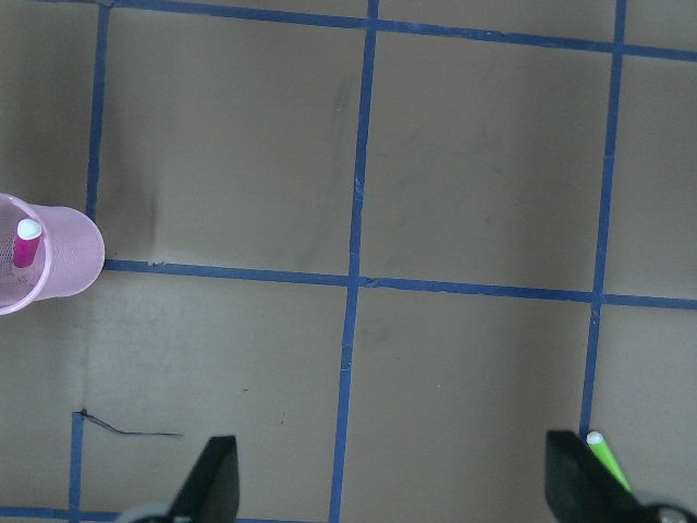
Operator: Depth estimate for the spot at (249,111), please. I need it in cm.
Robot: 46.9
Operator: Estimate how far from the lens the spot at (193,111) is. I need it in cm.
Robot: 46.6
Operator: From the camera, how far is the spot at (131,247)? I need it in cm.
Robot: 46.9
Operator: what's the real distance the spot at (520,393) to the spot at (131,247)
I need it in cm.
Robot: 39.5
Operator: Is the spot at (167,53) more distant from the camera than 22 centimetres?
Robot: yes
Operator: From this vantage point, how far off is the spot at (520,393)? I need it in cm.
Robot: 49.3
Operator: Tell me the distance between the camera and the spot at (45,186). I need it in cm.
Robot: 46.3
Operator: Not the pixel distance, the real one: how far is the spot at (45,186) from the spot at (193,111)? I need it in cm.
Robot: 15.2
